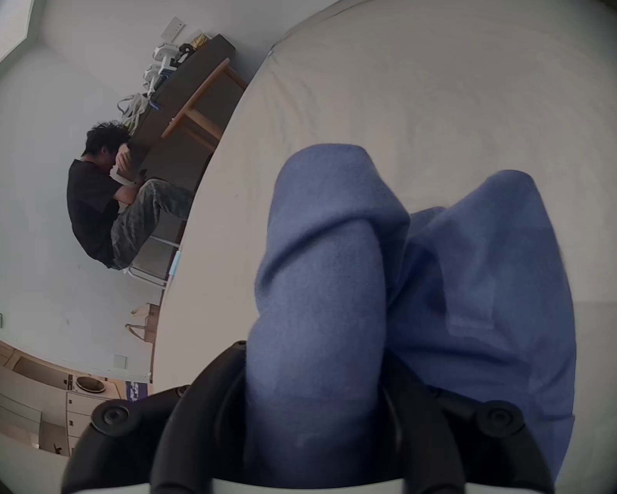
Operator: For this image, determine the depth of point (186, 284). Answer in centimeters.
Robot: ~32.9 centimeters.
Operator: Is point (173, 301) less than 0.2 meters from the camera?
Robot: Nope.
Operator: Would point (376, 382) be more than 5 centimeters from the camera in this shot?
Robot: Yep.
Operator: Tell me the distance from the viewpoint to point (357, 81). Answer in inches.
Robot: ~9.7 inches.
